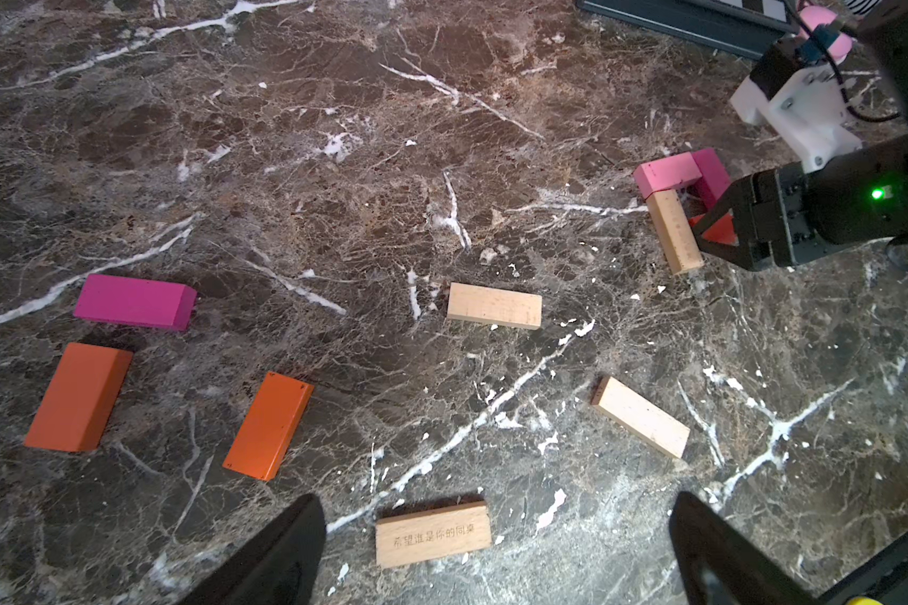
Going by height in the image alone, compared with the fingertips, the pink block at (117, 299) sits higher.
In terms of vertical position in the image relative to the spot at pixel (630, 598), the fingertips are further up.
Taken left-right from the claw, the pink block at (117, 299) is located 252 millimeters left.
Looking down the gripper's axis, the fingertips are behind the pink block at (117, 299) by 155 millimeters.
